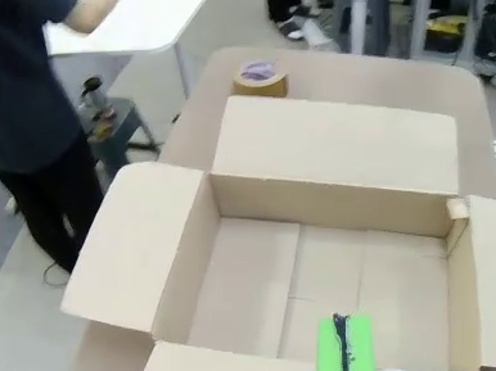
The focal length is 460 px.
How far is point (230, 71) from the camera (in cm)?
95.2
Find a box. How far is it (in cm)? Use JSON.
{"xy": [328, 211], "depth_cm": 66.4}
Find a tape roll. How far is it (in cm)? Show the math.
Position in the image: (258, 80)
Endpoints: (236, 76), (287, 80)
Size in pixels = sqrt((287 - 236)**2 + (80 - 76)**2) = 51 px
True size ~ 10.0 cm
Depth = focal length * true size / size in pixels = 460 * 10.0 / 51 = 90.2 cm
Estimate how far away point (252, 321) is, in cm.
59.8
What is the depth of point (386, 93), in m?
0.902
